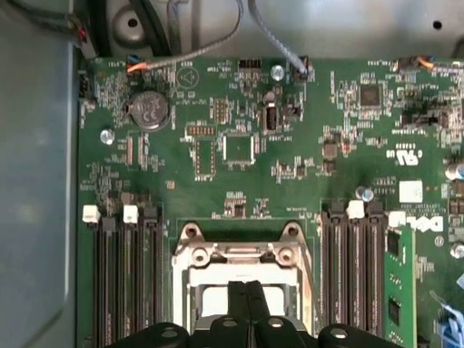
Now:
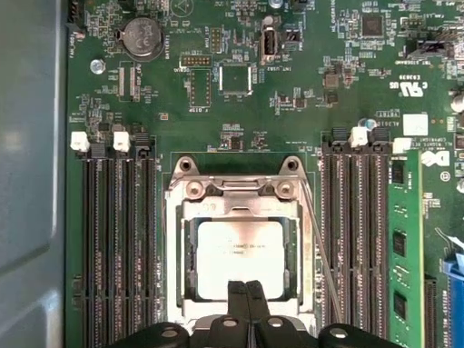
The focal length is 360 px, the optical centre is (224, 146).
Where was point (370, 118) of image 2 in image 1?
[368, 187]
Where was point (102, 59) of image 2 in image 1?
[111, 129]
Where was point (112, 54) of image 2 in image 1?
[120, 125]
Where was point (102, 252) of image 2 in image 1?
[111, 314]
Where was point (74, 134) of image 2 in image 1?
[85, 207]
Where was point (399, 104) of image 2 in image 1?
[396, 173]
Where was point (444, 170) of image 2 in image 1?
[438, 235]
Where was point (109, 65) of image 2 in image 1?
[118, 135]
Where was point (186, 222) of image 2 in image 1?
[192, 288]
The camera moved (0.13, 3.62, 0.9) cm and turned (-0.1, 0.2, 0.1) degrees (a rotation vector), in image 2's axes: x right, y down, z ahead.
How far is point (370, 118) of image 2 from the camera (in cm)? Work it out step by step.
In image 1: (368, 187)
Lens distortion: small
With the camera's turn undone = (368, 187) rotated by (0.1, -0.2, -0.1) degrees = (367, 186)
Shift in y = 186 - 118 = 68 px
Pixels from centre = 186 - 146 = 40 px
Depth = (focal length · move down - pixels from centre · move ahead) / shift = (360 · 3.62 - 40 · 0.9) / 68 = (1303.2 - 36) / 68 = 1267.2 / 68 = 18.6 cm
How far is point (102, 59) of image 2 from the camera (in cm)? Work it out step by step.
In image 1: (111, 129)
Lens distortion: small
With the camera's turn undone = (111, 129) rotated by (0.1, -0.2, -0.1) degrees = (110, 129)
Shift in y = 129 - 59 = 70 px
Pixels from centre = 129 - 146 = -17 px
Depth = (focal length · move down - pixels from centre · move ahead) / shift = (360 · 3.62 - (-17) · 0.9) / 70 = (1303.2 - (-15.3)) / 70 = 1318.5 / 70 = 18.8 cm
